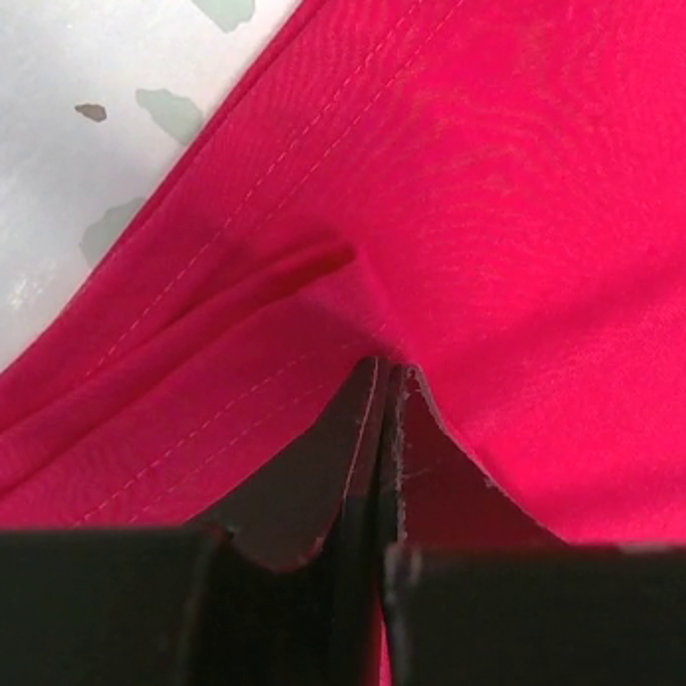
### Check whether the end effector's approach axis comes within 30 millimetres of the cloth near (675, 127). Reply YES or NO.
NO

### From the tips of the fingers, how far forward along the approach axis is the cloth near (675, 127)? Roughly is fine.
Approx. 56 millimetres

